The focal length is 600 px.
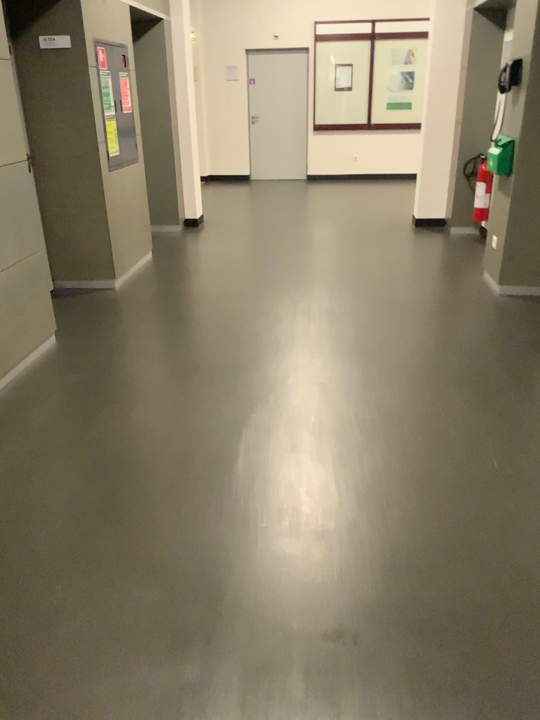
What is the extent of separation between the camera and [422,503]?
88.1 inches

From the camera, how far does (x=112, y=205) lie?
4613 millimetres

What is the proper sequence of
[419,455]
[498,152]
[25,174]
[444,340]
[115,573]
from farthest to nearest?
[498,152] > [444,340] > [25,174] > [419,455] > [115,573]

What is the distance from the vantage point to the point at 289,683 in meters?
1.56

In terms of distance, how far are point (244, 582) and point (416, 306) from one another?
2.78 metres

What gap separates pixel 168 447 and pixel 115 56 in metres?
3.37

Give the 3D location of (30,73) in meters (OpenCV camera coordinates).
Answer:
(-1.65, -1.93, 4.13)

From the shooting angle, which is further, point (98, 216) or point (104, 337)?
point (98, 216)

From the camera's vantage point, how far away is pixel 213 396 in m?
3.03

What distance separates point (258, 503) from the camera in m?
2.24

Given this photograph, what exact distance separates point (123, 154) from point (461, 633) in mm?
4323

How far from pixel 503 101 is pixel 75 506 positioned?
159 inches

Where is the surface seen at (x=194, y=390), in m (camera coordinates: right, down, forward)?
(-0.39, 0.20, 3.09)

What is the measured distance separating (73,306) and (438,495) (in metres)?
3.10

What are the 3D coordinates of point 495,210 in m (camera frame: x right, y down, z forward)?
(1.72, -1.07, 4.53)

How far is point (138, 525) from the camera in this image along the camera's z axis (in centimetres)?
214

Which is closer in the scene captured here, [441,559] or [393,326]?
[441,559]

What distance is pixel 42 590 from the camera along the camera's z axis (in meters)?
1.87

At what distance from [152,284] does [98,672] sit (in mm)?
3532

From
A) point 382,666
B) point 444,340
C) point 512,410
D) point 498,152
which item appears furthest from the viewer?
point 498,152

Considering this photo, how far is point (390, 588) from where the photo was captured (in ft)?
6.09

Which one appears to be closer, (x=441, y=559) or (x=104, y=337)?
(x=441, y=559)

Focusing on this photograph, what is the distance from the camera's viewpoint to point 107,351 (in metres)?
3.58
